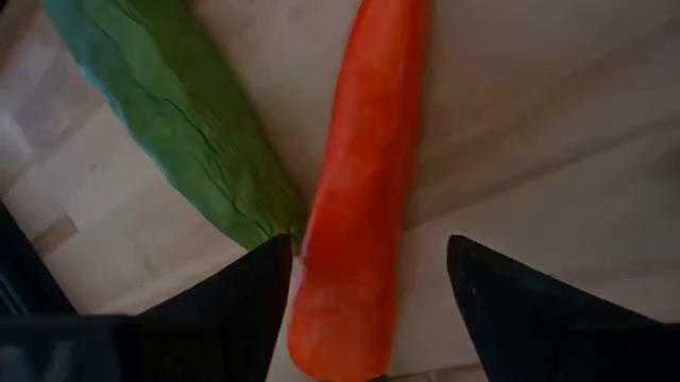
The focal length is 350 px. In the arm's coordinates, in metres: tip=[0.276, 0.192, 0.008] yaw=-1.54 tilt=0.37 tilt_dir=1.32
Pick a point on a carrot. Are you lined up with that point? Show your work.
Carrot: pixel (355, 180)
Where the gripper would land: (374, 253)
Offset right in the picture ≈ -0.005 m
Offset up in the picture ≈ 0.023 m
Picture right, in the arm's axes = (cos(yaw), sin(yaw)) = (cos(-1.54), sin(-1.54)) = (0.031, -1.000)
Picture up, in the arm's axes = (-sin(yaw), cos(yaw)) = (1.000, 0.031)
Move = offset right * picture right + offset up * picture up = -0.005 * (0.031, -1.000) + 0.023 * (1.000, 0.031) = (0.023, 0.006) m
Goal = tip + move = (0.276, 0.192) + (0.023, 0.006) = (0.299, 0.198) m
Length of the move = sqrt(0.023^2 + 0.006^2) = 0.024 m
Lined up (within 0.02 m)? 0.024 >= 0.02, so no
